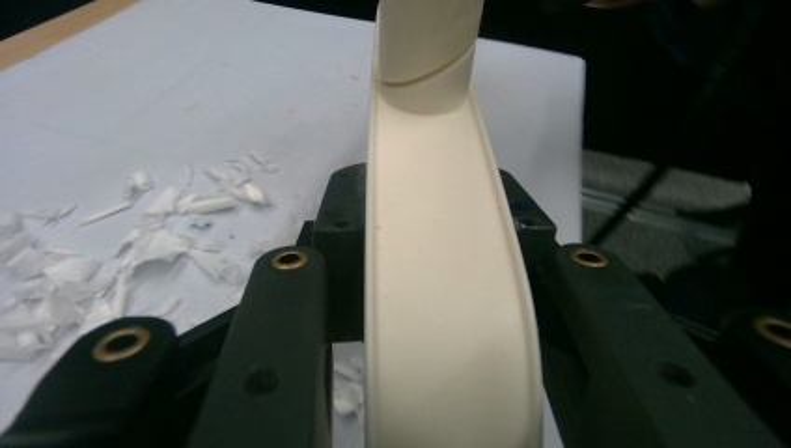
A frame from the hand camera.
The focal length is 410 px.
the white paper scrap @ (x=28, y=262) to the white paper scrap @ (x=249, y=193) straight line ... 4.8 inches.
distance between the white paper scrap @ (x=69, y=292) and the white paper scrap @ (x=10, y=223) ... 3.0 inches.
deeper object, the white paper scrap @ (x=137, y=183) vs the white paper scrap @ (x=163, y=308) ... The white paper scrap @ (x=137, y=183).
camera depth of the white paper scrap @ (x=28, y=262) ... 8.7 inches.
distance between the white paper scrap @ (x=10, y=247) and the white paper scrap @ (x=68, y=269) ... 1.6 inches.
